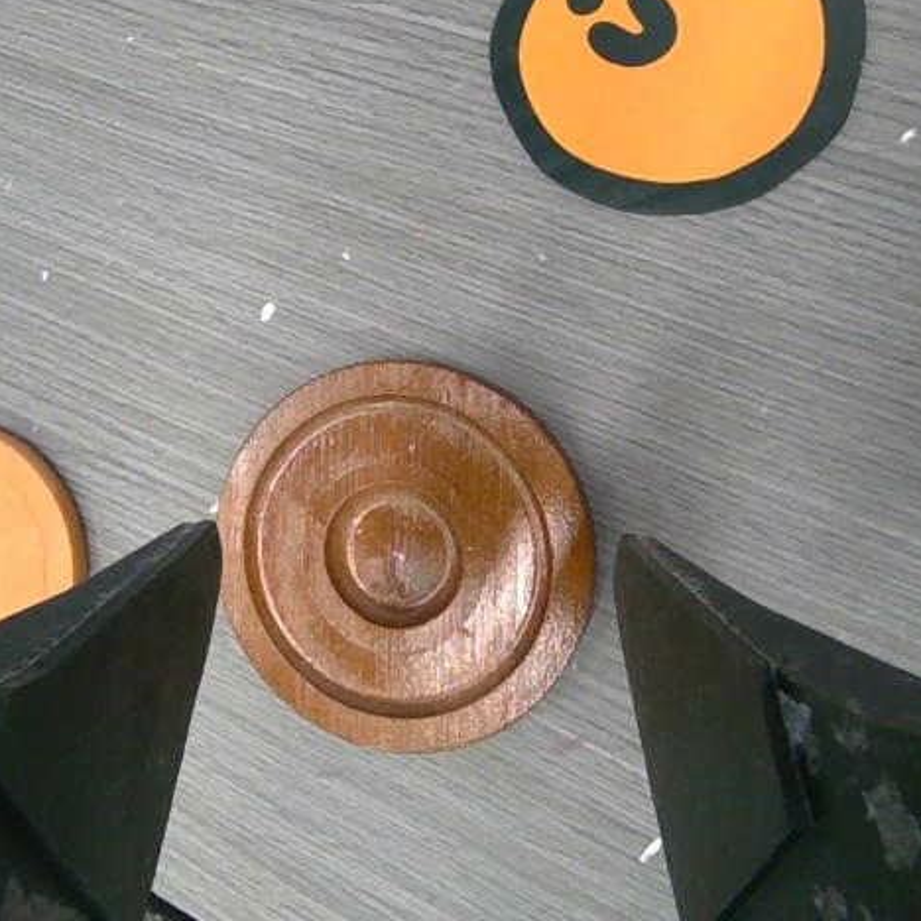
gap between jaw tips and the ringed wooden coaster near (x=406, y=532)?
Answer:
8.7 cm
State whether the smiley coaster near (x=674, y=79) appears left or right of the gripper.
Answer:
Right
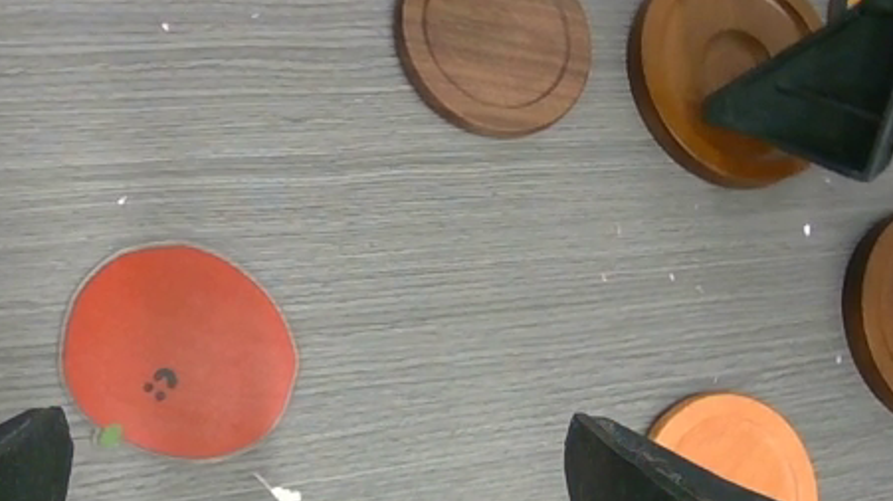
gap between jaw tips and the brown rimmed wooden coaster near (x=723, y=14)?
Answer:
34.8 cm
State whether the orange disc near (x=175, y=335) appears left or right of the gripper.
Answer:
Left
